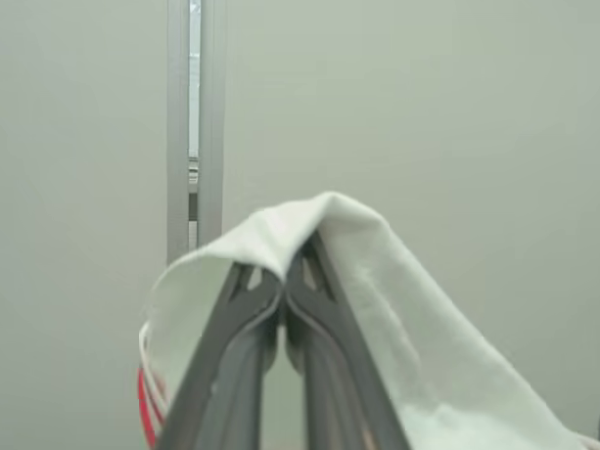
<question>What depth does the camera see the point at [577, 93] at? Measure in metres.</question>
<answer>Depth: 1.037 metres.</answer>
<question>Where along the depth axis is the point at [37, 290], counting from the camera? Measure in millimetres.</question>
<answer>Estimated at 618 millimetres.</answer>
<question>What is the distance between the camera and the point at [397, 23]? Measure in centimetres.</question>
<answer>The camera is 82.5 centimetres from the point at [397, 23].</answer>
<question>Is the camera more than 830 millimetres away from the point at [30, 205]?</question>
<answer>Nope.</answer>
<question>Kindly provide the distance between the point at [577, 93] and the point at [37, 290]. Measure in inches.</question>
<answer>Around 43.1 inches, point to point.</answer>
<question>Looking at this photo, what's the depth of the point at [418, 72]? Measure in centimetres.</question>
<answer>Roughly 85.4 centimetres from the viewpoint.</answer>
